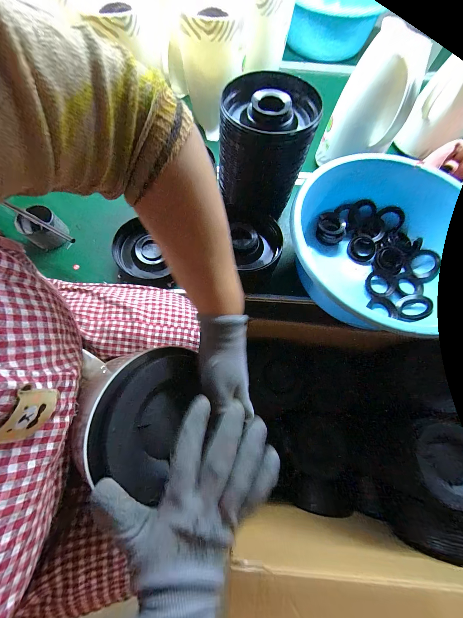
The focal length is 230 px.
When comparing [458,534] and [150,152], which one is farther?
[458,534]

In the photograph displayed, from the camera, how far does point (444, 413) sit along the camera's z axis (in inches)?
18.41

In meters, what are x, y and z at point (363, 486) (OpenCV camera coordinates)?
(0.298, 0.399, 0.515)

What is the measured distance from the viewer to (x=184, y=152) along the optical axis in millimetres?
194

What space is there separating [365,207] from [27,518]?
2.308ft

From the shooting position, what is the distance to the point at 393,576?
14.47 inches

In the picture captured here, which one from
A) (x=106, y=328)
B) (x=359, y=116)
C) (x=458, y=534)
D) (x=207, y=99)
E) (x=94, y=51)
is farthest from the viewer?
(x=207, y=99)

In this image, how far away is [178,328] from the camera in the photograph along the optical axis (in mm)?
365

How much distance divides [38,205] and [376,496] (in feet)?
3.115

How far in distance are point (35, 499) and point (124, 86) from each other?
302 mm

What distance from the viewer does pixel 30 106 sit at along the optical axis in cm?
13.1

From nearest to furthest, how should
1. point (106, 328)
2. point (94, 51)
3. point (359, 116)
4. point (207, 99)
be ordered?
point (94, 51) < point (106, 328) < point (359, 116) < point (207, 99)

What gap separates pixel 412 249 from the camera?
521 mm

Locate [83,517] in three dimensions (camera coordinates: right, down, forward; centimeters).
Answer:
(-16.5, 23.3, 25.6)

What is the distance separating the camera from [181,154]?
19.2 centimetres

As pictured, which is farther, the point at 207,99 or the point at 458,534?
the point at 207,99

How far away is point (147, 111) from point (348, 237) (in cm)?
49.2

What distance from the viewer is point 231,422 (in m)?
0.206

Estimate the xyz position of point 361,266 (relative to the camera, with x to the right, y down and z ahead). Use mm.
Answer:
(300, -98, 528)

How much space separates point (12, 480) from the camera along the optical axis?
0.152 metres

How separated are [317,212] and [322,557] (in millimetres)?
659

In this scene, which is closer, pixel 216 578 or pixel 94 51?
pixel 94 51

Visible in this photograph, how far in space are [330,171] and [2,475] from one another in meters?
0.598
